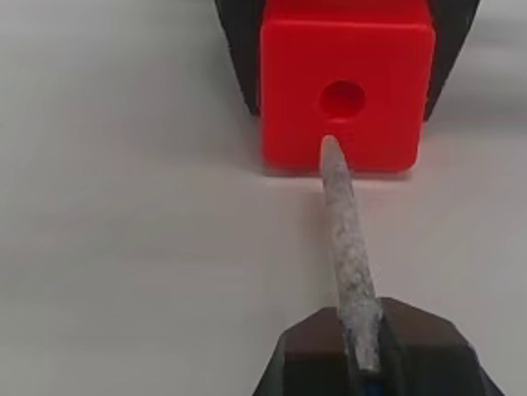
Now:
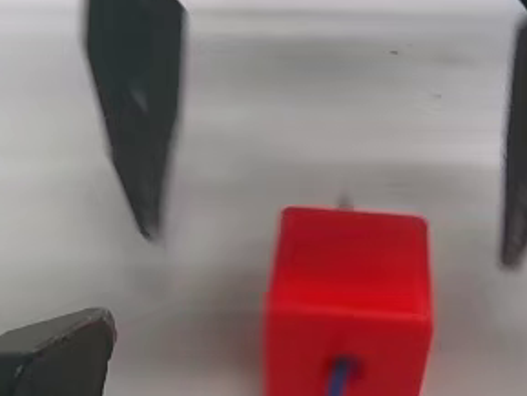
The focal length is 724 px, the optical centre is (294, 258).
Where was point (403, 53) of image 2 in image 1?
out of view
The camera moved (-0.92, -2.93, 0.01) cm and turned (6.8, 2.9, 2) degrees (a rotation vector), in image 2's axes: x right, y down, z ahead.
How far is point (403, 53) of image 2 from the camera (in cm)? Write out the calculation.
Match in image 1: out of view, so can't triangulate
Depth ≈ 26.3 cm
